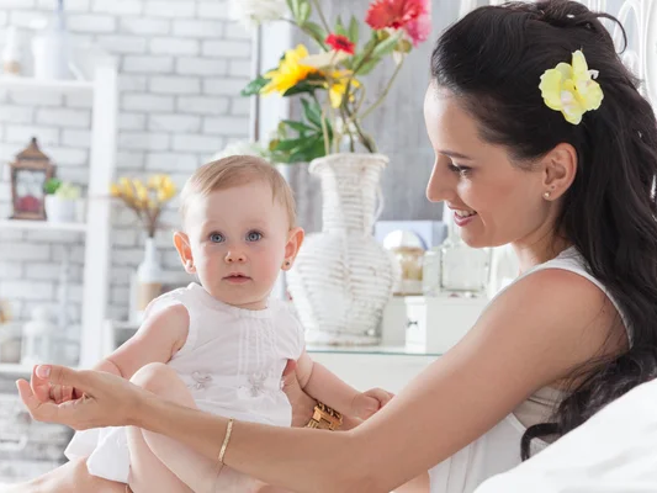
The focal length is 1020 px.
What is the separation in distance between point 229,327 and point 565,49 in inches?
25.2

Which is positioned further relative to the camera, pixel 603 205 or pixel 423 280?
pixel 423 280

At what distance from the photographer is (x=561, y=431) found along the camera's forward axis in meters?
1.22

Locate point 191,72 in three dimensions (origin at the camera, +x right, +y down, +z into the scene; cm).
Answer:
(-78, -99, 577)

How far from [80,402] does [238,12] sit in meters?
1.98

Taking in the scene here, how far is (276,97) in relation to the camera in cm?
389

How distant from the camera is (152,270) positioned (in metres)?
5.25

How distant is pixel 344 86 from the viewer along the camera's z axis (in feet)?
9.05

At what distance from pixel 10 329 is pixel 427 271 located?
300 cm

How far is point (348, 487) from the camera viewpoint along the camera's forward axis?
119 centimetres

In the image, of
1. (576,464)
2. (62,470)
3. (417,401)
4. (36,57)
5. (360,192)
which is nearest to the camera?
(576,464)

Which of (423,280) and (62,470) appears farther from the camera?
(423,280)

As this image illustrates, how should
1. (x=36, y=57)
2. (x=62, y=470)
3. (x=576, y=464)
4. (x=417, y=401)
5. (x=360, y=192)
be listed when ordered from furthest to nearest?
(x=36, y=57) > (x=360, y=192) > (x=62, y=470) > (x=417, y=401) > (x=576, y=464)

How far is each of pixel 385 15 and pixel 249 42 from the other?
10.4 ft

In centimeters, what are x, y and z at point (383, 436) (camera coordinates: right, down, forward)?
(7, 22, 120)

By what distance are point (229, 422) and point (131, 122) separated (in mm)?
4696

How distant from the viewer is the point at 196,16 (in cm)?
576

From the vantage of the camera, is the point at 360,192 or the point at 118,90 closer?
the point at 360,192

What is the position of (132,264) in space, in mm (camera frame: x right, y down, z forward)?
(-1091, 100, 5642)

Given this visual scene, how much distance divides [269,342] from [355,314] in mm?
1090

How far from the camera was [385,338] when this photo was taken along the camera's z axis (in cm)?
279

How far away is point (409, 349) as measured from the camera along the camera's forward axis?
2.58m

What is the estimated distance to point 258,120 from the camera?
453 centimetres
